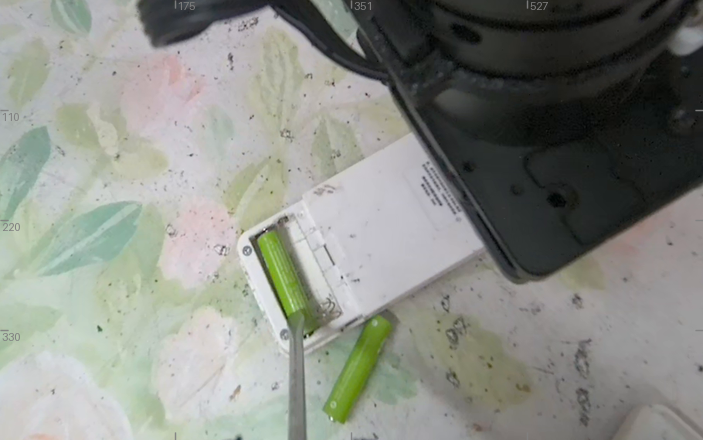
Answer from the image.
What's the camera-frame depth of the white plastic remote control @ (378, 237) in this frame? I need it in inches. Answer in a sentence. The white plastic remote control @ (378, 237) sits about 8.7 inches away.
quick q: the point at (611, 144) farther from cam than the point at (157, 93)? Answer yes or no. No
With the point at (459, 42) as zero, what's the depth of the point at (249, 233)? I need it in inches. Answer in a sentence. I'd say 5.0 inches.
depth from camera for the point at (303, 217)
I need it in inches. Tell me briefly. 8.9 inches, roughly.
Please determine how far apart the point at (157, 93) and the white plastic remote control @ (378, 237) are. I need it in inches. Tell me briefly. About 5.3 inches.
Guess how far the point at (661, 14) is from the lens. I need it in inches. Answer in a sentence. Its depth is about 3.5 inches.
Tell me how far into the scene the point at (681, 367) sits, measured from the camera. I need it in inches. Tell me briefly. Roughly 9.3 inches from the viewpoint.
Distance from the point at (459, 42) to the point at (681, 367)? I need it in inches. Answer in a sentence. It's about 7.9 inches.
